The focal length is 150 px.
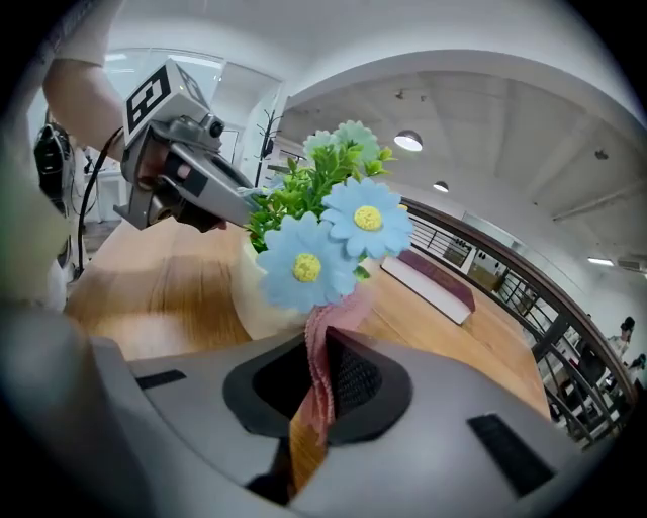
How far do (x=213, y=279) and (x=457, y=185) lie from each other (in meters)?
6.21

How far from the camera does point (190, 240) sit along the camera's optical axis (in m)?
0.22

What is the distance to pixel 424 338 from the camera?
0.605ft

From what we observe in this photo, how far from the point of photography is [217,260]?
20.2 cm

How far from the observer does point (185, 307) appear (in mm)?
123

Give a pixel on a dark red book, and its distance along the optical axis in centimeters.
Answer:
(425,278), 28.2 centimeters

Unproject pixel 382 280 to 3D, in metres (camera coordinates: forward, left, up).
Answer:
(0.301, -0.120, -0.053)

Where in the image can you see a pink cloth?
(319, 355)

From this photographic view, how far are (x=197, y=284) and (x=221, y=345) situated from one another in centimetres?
8.9

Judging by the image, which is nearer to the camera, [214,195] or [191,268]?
[214,195]

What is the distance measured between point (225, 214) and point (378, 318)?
0.22 metres

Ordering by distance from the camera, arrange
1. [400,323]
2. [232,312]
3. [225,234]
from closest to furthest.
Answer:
[232,312] < [400,323] < [225,234]

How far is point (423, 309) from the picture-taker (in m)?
0.25

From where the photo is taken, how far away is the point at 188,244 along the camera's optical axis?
0.688 feet

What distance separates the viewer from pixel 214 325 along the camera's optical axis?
0.12 metres

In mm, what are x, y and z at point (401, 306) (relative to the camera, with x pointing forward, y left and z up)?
(243, -135, -89)

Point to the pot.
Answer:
(254, 298)

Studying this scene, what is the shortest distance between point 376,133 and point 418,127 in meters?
1.30

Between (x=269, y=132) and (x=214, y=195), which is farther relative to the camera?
(x=269, y=132)

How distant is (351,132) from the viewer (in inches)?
3.49

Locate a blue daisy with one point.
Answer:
(304, 266)
